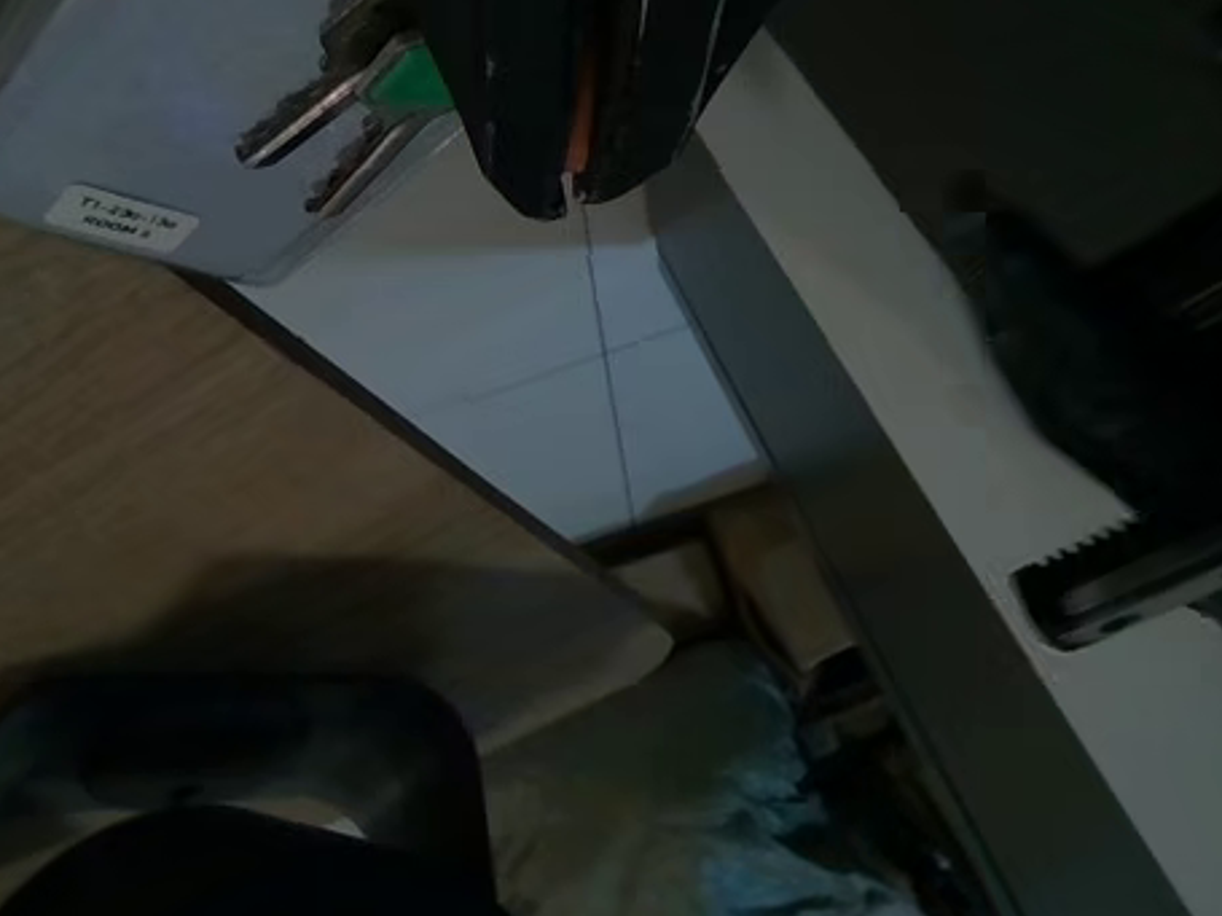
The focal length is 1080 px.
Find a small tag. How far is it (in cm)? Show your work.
Position in the image: (103, 216)
Edges: (55, 202), (187, 238)
Span in pixels = sqrt((187 - 55)**2 + (238 - 202)**2) = 137 px
True span ~ 2.1 cm
Depth = focal length * true span / span in pixels = 1080 * 2.1 / 137 = 16.6 cm
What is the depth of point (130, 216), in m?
0.169
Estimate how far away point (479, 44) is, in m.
0.077
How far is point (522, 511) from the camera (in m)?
0.298
